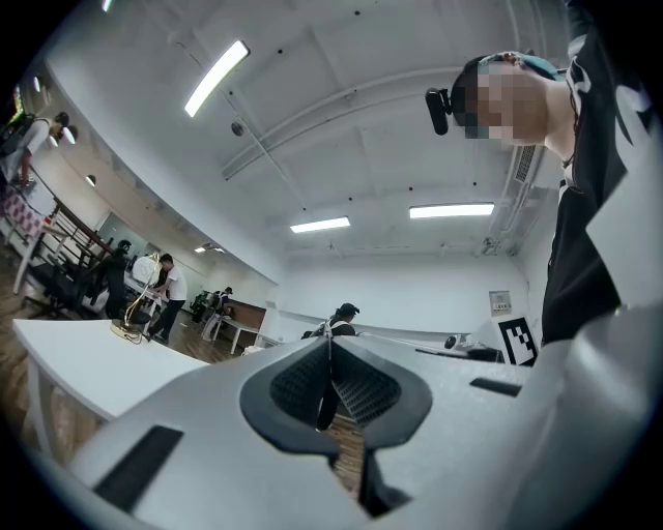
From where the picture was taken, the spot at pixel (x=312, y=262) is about 4.30 meters away.
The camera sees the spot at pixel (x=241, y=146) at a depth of 2.20 meters.
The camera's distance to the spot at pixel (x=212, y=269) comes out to 5.90 meters.
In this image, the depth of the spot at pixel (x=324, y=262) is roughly 4.13 meters.
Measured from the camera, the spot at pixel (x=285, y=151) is 2.12 meters away.
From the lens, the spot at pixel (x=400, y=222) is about 2.87 meters away.
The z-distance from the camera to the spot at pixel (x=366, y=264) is 3.62 meters.
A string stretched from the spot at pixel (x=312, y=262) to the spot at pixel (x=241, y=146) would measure 3.15 meters.
